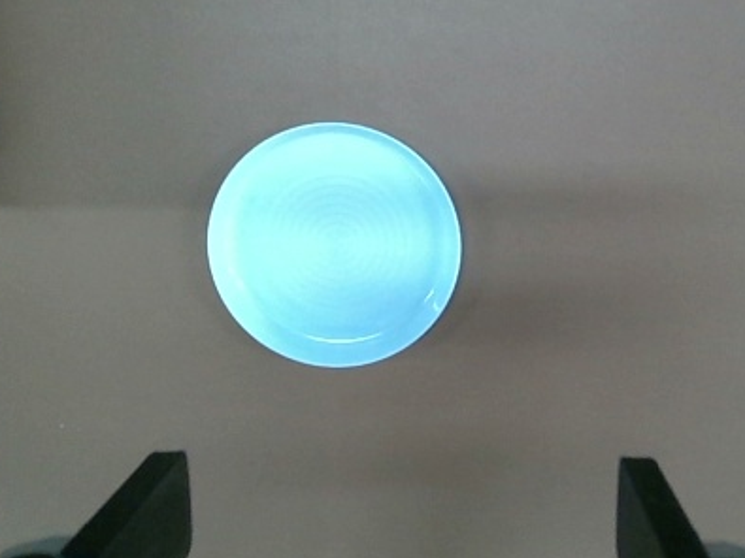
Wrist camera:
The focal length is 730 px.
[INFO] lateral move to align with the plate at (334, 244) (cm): 7.9 to the left
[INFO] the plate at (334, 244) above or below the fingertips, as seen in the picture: above
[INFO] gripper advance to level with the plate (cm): 38.9
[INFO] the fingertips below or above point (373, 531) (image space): above
